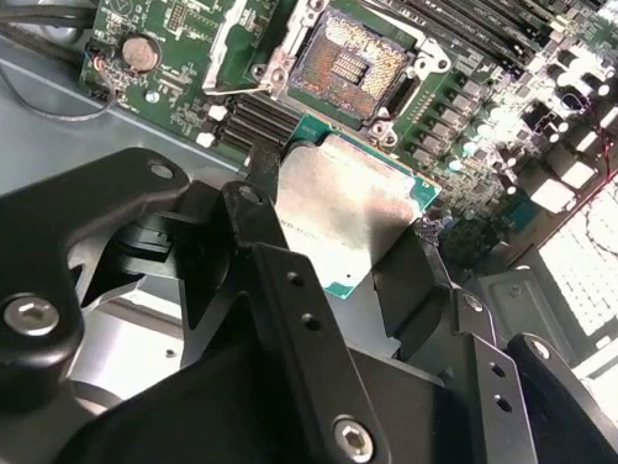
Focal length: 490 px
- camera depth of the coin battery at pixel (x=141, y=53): 28.3 cm.
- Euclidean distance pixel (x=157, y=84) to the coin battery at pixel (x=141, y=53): 2.2 cm.
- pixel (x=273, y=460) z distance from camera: 6.5 cm.
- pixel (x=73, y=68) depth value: 30.6 cm.
